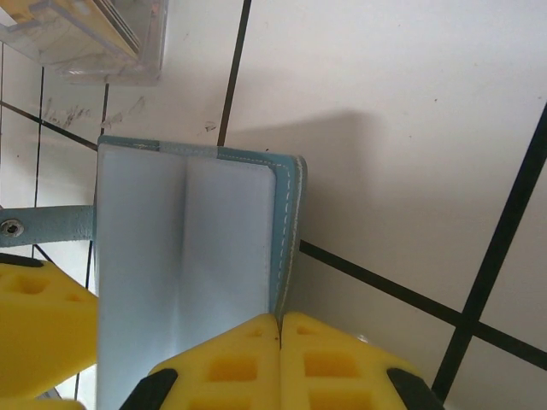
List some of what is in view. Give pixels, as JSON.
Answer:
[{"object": "clear box", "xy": [95, 33]}]

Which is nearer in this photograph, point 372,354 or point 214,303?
point 372,354

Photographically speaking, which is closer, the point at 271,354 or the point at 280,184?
the point at 271,354

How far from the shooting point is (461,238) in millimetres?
84

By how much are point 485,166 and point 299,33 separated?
0.229 ft

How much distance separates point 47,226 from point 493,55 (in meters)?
0.20

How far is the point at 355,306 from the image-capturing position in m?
0.10

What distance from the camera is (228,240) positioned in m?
0.11

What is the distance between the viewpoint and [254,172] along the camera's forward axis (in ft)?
0.33

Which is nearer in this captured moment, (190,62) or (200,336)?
(200,336)

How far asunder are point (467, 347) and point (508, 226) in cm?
3.2

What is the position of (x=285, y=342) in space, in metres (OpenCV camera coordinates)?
(0.003, 0.029, 0.074)

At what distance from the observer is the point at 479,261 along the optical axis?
0.267 ft

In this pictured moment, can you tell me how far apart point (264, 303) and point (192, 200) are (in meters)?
0.04

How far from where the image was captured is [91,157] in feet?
0.67

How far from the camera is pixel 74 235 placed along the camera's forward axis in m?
0.18

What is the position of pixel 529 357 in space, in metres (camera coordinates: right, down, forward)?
(0.058, 0.034, 0.076)

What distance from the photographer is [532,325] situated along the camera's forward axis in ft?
0.25
